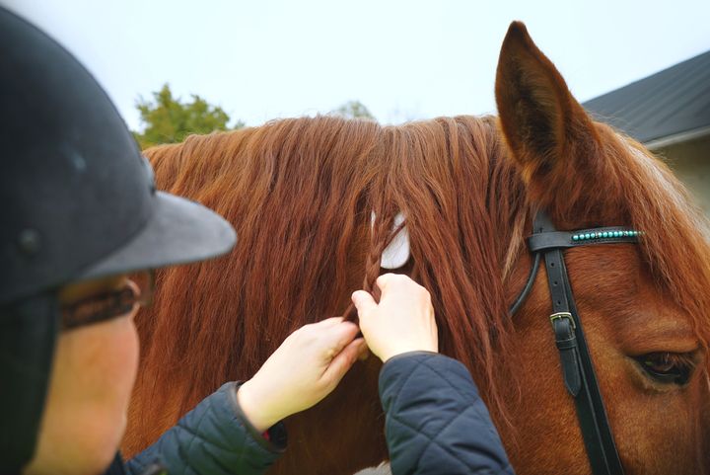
The black leather strap seen at (571,242) has a depth from the camera of 66 cm.
